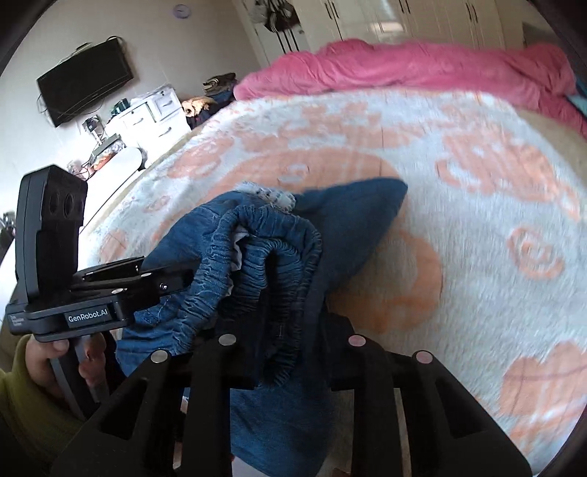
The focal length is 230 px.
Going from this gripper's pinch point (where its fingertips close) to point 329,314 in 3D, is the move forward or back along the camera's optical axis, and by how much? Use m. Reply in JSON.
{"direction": "back", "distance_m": 0.032}

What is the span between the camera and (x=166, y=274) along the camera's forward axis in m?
0.119

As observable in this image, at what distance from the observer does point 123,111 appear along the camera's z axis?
99.9cm

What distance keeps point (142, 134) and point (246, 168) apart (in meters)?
1.396

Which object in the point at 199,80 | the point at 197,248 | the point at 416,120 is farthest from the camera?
the point at 199,80

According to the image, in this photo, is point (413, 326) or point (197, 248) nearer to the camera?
point (413, 326)

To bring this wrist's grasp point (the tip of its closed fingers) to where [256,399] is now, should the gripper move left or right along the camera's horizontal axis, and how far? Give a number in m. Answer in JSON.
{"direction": "left", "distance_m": 0.021}

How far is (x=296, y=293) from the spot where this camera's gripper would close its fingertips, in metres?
0.008

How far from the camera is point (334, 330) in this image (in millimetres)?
86

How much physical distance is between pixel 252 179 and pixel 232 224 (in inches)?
8.68

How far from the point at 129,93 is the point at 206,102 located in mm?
712

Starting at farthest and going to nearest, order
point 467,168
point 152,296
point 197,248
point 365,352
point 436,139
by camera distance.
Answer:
point 436,139
point 467,168
point 197,248
point 152,296
point 365,352

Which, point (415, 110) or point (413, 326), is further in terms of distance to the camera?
point (415, 110)

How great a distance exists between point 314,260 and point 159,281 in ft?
0.305

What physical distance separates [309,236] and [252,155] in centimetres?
31.2

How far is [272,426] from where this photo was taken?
3.63 inches

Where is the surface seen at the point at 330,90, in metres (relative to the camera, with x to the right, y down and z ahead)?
(0.131, -0.520, 0.645)

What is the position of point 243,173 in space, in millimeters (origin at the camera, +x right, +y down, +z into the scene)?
(-80, -113, 353)

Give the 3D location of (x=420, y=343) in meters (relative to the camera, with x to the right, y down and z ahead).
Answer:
(0.082, 0.065, 0.116)

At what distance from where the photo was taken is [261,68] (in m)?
2.682

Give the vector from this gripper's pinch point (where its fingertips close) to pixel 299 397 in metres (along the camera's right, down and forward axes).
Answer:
(0.003, 0.048, -0.029)

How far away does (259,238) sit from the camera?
13.1 centimetres

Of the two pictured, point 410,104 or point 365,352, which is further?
point 410,104

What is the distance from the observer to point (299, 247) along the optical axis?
0.134m

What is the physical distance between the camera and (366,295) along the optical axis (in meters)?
0.154

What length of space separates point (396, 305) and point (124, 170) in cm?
154.6

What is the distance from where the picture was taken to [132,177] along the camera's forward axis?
44.91 inches
